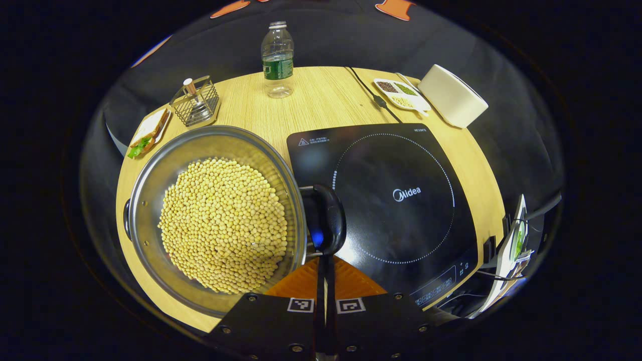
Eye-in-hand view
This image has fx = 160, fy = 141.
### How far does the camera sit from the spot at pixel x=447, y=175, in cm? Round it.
19 centimeters

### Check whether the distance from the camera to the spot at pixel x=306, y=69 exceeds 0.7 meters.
no

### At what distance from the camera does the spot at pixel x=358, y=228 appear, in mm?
155 millimeters

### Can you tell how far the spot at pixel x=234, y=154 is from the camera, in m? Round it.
0.19 meters

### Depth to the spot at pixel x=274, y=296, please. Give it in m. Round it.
0.06 meters

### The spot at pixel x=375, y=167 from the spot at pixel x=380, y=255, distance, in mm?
115 millimeters

